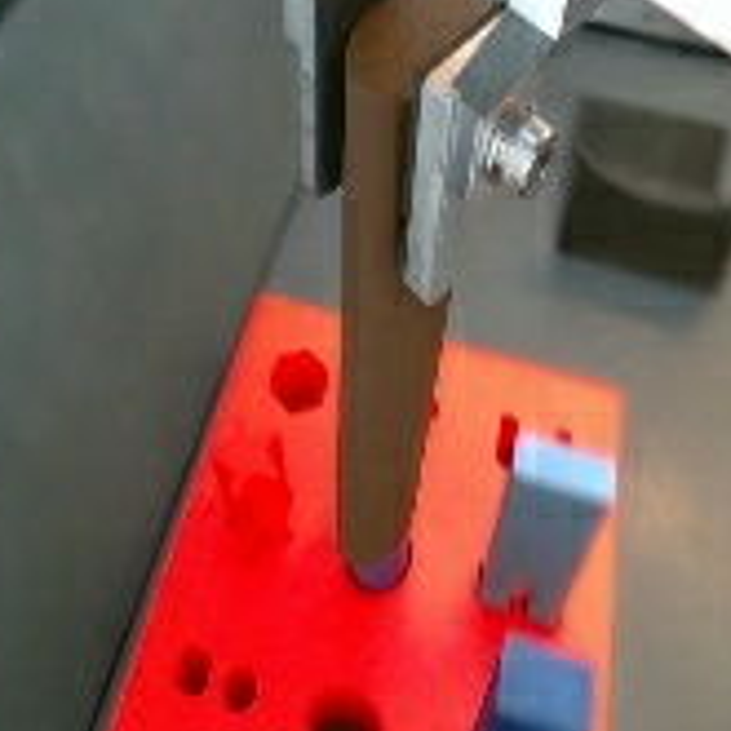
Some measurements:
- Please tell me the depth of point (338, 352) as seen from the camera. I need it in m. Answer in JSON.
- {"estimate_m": 0.431}
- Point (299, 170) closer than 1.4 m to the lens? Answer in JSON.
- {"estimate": true}
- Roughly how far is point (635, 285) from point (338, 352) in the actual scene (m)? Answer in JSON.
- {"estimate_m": 0.239}
